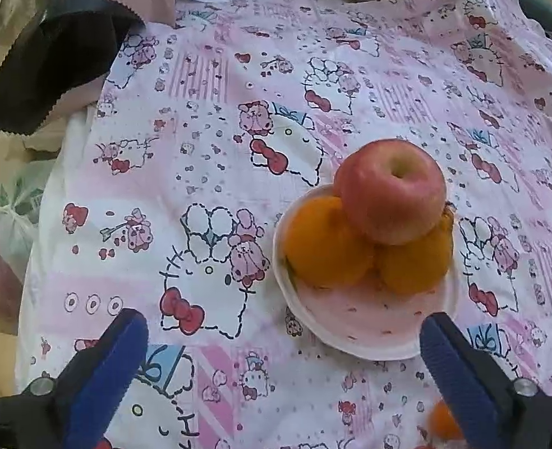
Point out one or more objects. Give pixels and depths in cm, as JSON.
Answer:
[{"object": "small orange fruit", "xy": [442, 422], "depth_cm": 23.7}, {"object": "apple", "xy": [389, 191], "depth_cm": 22.6}]

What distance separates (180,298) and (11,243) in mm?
487

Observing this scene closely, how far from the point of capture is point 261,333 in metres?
0.28

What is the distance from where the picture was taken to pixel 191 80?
44.9 centimetres

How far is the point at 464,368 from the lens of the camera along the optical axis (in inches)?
3.02

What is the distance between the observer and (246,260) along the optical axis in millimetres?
318

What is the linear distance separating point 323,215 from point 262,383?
5.80 inches

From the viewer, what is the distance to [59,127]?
39.6 centimetres

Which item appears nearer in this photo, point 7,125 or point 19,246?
point 7,125

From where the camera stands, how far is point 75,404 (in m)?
0.06

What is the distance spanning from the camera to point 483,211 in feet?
1.34

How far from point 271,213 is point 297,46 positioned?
368 millimetres

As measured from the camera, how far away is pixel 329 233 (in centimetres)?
28.2

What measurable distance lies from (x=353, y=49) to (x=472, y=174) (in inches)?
12.88

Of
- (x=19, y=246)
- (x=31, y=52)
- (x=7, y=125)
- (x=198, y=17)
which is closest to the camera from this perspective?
(x=31, y=52)

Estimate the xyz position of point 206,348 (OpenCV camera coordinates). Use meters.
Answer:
(-0.056, 0.100, 0.261)

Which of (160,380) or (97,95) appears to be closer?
(160,380)

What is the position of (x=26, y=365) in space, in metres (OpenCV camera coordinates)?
(-0.216, 0.122, 0.222)
